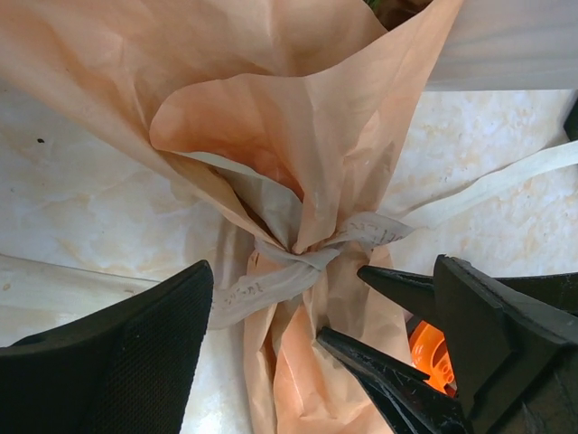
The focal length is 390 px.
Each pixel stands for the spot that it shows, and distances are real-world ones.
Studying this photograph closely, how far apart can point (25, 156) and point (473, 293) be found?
18.7 cm

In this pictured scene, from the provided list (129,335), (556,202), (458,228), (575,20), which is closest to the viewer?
(129,335)

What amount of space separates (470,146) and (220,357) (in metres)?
0.264

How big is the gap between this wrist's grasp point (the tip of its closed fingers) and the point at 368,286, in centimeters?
9.3

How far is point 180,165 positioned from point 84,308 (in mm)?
93

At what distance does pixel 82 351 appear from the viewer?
7.2 centimetres

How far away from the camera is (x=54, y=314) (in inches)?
7.82

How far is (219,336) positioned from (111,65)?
0.528 ft

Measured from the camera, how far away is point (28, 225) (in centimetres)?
18.5

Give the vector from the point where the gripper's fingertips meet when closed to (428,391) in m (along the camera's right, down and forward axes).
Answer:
(0.042, 0.052, 0.006)

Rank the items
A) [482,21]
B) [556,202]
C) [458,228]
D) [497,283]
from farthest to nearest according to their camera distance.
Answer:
[556,202] > [458,228] > [482,21] > [497,283]

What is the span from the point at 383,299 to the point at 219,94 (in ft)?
0.523

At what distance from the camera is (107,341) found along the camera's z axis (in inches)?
3.15

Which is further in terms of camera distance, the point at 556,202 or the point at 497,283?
the point at 556,202

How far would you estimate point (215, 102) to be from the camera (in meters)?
0.165

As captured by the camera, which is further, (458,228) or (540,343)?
(458,228)

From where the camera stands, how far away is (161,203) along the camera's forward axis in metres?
0.211

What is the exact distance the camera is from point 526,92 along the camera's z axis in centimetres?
35.1

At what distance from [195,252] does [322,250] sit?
7.9cm

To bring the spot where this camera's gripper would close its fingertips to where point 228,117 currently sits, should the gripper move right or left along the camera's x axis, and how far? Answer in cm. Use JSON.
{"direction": "left", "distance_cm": 4.1}

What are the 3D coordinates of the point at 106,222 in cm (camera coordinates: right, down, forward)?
(-8.9, 0.3, 20.0)

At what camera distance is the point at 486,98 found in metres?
0.324

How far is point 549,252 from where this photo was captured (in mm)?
448

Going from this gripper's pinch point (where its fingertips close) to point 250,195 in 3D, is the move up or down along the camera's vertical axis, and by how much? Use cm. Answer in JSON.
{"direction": "up", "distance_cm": 2.9}

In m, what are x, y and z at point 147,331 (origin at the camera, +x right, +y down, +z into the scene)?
(-0.033, 0.027, 0.096)

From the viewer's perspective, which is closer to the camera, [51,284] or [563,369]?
[563,369]

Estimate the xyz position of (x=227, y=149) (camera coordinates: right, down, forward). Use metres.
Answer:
(-0.028, -0.031, 0.181)
